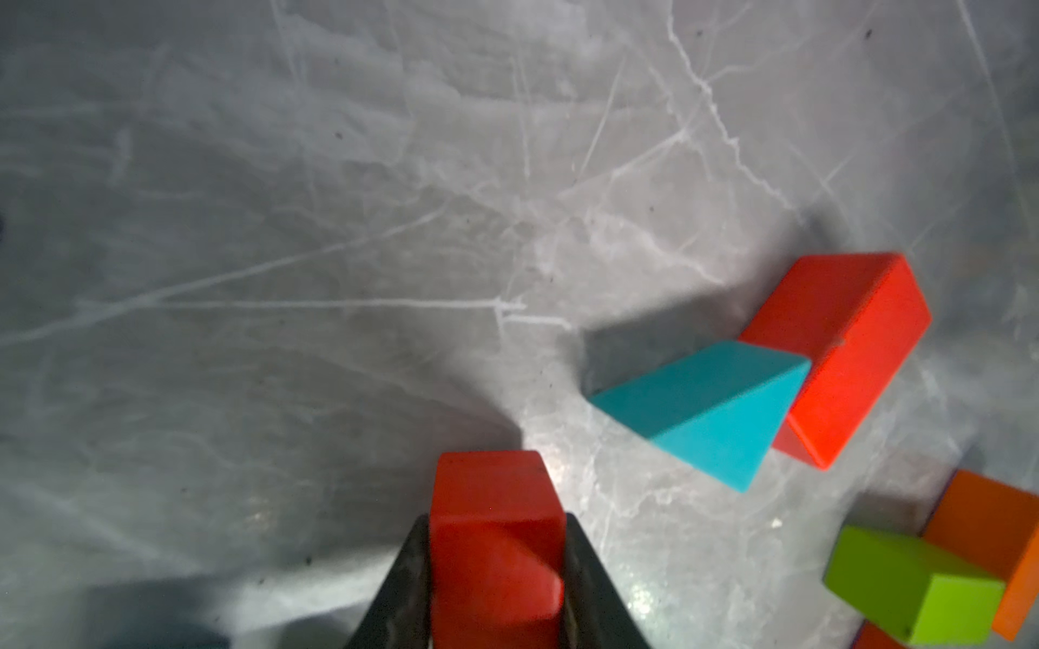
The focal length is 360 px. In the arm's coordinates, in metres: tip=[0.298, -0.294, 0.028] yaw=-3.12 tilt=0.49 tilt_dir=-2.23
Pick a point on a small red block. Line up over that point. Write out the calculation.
Small red block: at (488, 483)
Going straight down, the gripper lands at: (507, 531)
Gap right in the picture ≈ -0.007 m
Gap up in the picture ≈ 0.016 m
Picture right, in the arm's axes = (cos(yaw), sin(yaw)) = (cos(-3.12), sin(-3.12)) = (-1.000, -0.022)
Picture up, in the arm's axes = (-sin(yaw), cos(yaw)) = (0.022, -1.000)
Move = gap right · picture right + gap up · picture up = -0.007 · (-1.000, -0.022) + 0.016 · (0.022, -1.000) = (0.007, -0.016) m
Goal = tip + move = (0.298, -0.294) + (0.007, -0.016) = (0.305, -0.310) m
Distance to move = √(0.007² + (-0.016)²) = 0.017 m
Lined up already (within 0.02 m)? 0.017 < 0.02, so yes
